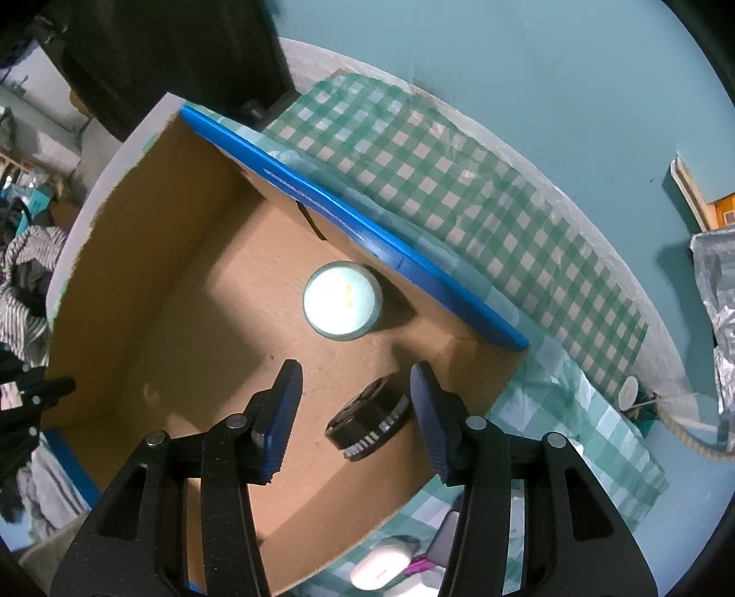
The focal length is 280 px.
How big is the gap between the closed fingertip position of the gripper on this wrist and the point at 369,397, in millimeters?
40

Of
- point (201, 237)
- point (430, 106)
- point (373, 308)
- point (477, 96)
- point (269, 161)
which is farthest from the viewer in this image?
point (430, 106)

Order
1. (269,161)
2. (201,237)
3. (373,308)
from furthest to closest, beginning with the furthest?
(201,237)
(373,308)
(269,161)

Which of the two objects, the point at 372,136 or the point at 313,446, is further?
the point at 372,136

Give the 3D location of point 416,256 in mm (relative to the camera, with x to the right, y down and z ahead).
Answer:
(22, -15, 103)

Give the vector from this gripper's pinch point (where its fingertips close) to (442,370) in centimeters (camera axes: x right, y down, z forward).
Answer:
(5.5, 1.2, 4.5)

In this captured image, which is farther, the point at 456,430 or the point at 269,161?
the point at 269,161

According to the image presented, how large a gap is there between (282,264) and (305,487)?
0.19 meters

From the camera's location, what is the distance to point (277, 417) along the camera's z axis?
78mm

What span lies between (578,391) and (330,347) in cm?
23.2

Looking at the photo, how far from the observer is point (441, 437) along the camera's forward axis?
0.07m

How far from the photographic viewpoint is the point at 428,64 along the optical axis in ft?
1.47

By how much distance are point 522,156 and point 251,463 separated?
0.70 meters

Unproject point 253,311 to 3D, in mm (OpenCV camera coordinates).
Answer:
(-82, 11, 217)

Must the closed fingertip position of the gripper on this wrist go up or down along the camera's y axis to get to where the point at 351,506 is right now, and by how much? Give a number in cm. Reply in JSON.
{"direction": "down", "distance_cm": 8.5}

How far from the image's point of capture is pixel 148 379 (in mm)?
216

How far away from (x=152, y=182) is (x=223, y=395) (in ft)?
0.57

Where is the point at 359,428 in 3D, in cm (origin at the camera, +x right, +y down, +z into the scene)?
(0.2, 7.5, 14.9)

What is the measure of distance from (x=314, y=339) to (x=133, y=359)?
0.642 ft

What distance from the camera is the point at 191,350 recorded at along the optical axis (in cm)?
21.7

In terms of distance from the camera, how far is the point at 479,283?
206mm

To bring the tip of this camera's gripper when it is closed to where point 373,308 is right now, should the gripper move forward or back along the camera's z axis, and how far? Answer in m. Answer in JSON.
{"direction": "forward", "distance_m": 0.020}

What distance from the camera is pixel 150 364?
217 millimetres

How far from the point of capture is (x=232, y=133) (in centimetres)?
11.3

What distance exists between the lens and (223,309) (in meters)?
0.22
